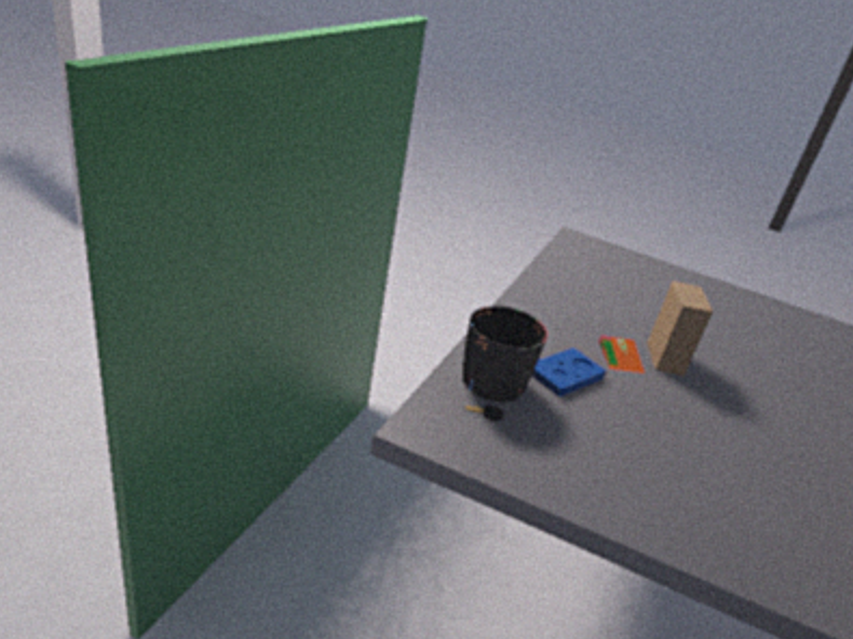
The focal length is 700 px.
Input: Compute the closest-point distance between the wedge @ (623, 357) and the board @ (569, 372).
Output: approx. 28 millimetres
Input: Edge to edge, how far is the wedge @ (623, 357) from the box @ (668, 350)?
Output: approx. 19 millimetres
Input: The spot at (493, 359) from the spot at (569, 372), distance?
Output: approx. 146 millimetres
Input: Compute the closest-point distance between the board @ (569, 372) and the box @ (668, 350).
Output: approx. 94 millimetres
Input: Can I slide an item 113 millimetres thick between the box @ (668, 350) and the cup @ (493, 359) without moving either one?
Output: yes
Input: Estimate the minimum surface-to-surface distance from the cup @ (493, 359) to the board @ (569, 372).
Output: approx. 13 millimetres
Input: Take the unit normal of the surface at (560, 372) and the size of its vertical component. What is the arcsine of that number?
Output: approx. 89°
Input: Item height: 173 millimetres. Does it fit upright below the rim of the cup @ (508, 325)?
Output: no
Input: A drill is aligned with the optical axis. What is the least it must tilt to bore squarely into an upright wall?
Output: approx. 30°
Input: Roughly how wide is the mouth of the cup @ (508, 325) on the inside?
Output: approx. 95 millimetres
